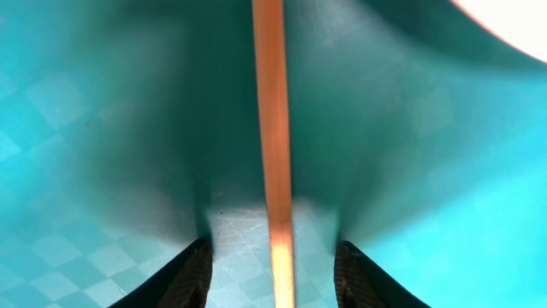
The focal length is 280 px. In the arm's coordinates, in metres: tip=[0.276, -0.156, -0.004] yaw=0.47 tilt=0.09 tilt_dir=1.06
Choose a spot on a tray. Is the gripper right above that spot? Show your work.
Tray: at (519, 16)
Going straight down, the gripper lands at: (271, 253)
Offset right in the image ≈ 0.063 m
Offset up in the image ≈ 0.073 m
Image right, in the arm's axes = (cos(yaw), sin(yaw)) = (cos(0.47), sin(0.47)) = (0.892, 0.453)
Image up, in the arm's axes = (-sin(yaw), cos(yaw)) = (-0.453, 0.892)
Move = offset right × image right + offset up × image up = 0.063 × (0.892, 0.453) + 0.073 × (-0.453, 0.892) = (0.023, 0.094) m
Goal = tip + move = (0.276, -0.156) + (0.023, 0.094) = (0.299, -0.062) m
Distance to move = √(0.023² + 0.094²) = 0.097 m
Lined up (within 0.02 m)? 0.097 ≥ 0.02, so no
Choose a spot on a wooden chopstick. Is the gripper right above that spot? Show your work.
Wooden chopstick: at (275, 171)
Going straight down, the gripper lands at: (271, 253)
Offset right in the image ≈ 0.001 m
Offset up in the image ≈ 0.032 m
Image right, in the arm's axes = (cos(yaw), sin(yaw)) = (cos(0.47), sin(0.47)) = (0.892, 0.453)
Image up, in the arm's axes = (-sin(yaw), cos(yaw)) = (-0.453, 0.892)
Move = offset right × image right + offset up × image up = 0.001 × (0.892, 0.453) + 0.032 × (-0.453, 0.892) = (-0.014, 0.029) m
Goal = tip + move = (0.276, -0.156) + (-0.014, 0.029) = (0.262, -0.127) m
Distance to move = √((-0.014)² + 0.029²) = 0.032 m
Lined up (within 0.02 m)? 0.032 ≥ 0.02, so no
